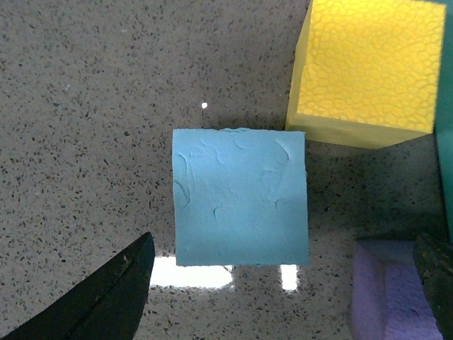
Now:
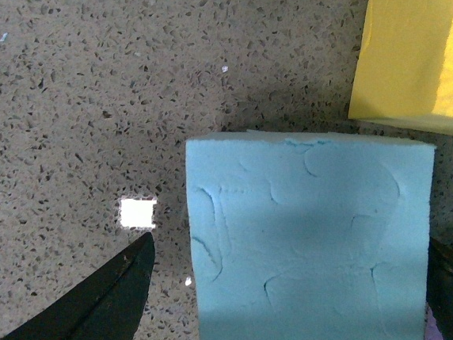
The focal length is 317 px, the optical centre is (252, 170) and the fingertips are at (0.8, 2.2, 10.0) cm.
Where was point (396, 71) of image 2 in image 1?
[293, 98]
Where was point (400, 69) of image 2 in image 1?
[294, 96]
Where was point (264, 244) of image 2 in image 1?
[213, 186]
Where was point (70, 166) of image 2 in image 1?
[99, 168]
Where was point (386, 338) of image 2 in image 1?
[286, 244]
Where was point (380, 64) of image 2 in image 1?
[292, 97]
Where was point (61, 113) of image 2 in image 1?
[97, 133]
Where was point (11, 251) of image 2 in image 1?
[52, 228]
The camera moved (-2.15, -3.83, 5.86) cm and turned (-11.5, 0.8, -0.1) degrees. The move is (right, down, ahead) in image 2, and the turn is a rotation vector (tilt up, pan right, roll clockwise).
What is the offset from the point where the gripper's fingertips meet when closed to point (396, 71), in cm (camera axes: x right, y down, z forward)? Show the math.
Match in image 1: (293, 98)
Lens distortion: small
Without the rotation = (293, 98) rotated by (11.5, -0.8, 0.1) degrees = (291, 27)
Parallax in x = 291 − 396 = -105 px
Pixels from centre = 291 − 252 = 39 px
Depth = (focal length × move right − pixels from centre × move ahead) / parallax = (317 × (-2.15) − 39 × 5.86) / (-105) = (-681.55 − 228.54) / (-105) = -910.09 / (-105) = 8.7 cm
Right of the camera = (x − centre x) × depth / focal length = (396 − 252) × 8.7 / 317 = 4.0 cm
Down from the camera = (y − centre y) × depth / focal length = (71 − 170) × 8.7 / 317 = -2.7 cm
Offset = (right, down, depth) − fingertips = (4.0, -2.7, 8.7) − (0.8, 2.2, 10.0) = (3.2, -4.9, -1.3) cm
Between the fingers? no
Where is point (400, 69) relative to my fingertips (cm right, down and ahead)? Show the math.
Match in image 1: (294, 96)
Lens distortion: small
Without the rotation = (294, 96) rotated by (11.5, -0.8, 0.1) degrees = (293, 25)
Parallax in x = 293 − 400 = -107 px
Pixels from centre = 293 − 252 = 41 px
Depth = (focal length × move right − pixels from centre × move ahead) / parallax = (317 × (-2.15) − 41 × 5.86) / (-107) = (-681.55 − 240.26) / (-107) = -921.81 / (-107) = 8.6 cm
Right of the camera = (x − centre x) × depth / focal length = (400 − 252) × 8.6 / 317 = 4.0 cm
Down from the camera = (y − centre y) × depth / focal length = (69 − 170) × 8.6 / 317 = -2.7 cm
Offset = (right, down, depth) − fingertips = (4.0, -2.7, 8.6) − (0.8, 2.2, 10.0) = (3.2, -4.9, -1.4) cm
Between the fingers? no
